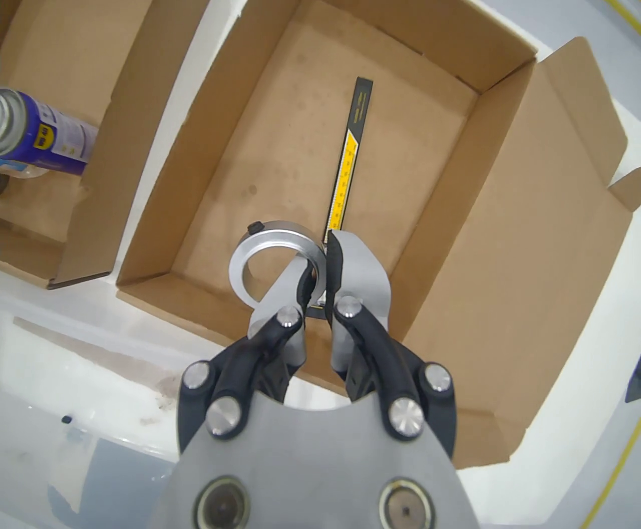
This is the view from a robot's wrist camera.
The distance from the camera to the spot at column 535, row 227 is 21.6 centimetres.
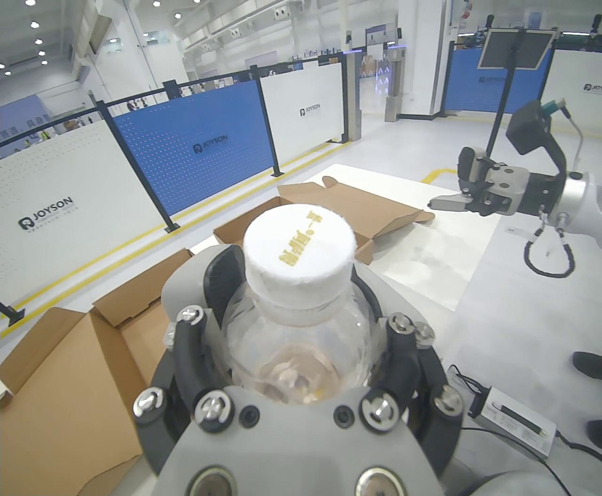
The distance from the camera to the bottle at column 297, row 253 is 7.7 centimetres.
